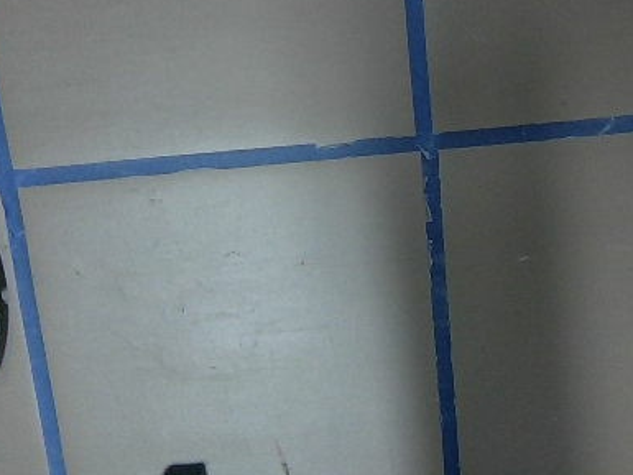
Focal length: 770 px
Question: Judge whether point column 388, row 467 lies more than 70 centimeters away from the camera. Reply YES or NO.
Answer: NO.

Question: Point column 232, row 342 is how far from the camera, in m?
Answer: 0.475 meters.

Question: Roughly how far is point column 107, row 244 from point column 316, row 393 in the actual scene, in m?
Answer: 0.154 meters.

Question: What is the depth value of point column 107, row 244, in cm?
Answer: 46.3 centimeters.

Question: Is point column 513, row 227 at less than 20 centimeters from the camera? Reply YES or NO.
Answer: NO.

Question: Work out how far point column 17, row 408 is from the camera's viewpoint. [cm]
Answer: 49.2 centimeters.

